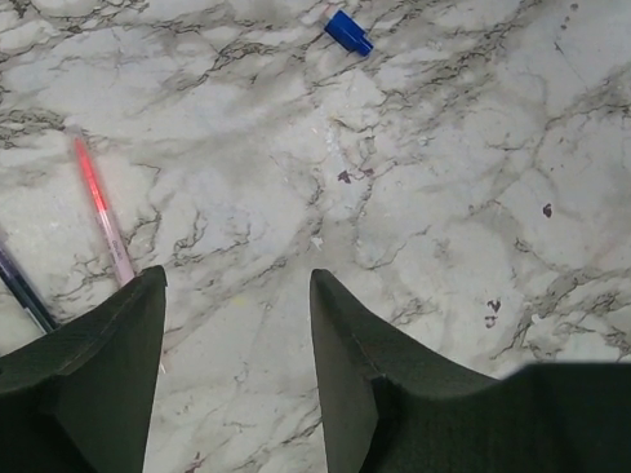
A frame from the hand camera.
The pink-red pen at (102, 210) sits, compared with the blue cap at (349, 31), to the left in the photo.
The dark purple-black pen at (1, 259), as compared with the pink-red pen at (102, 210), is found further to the left in the image.
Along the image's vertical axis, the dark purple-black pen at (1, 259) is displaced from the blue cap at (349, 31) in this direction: down.
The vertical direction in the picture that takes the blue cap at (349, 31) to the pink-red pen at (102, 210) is down.
